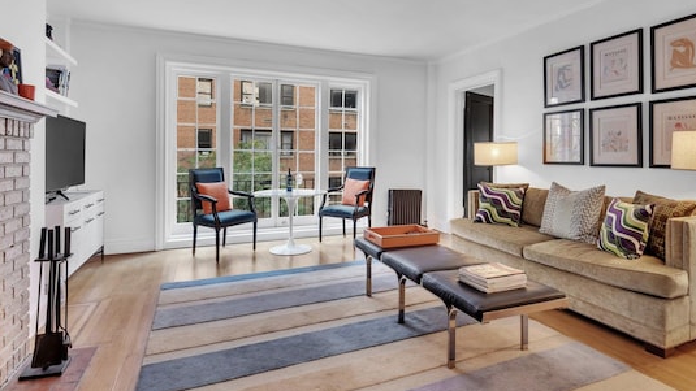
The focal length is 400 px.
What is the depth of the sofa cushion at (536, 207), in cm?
384.5
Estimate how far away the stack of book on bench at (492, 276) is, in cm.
208.0
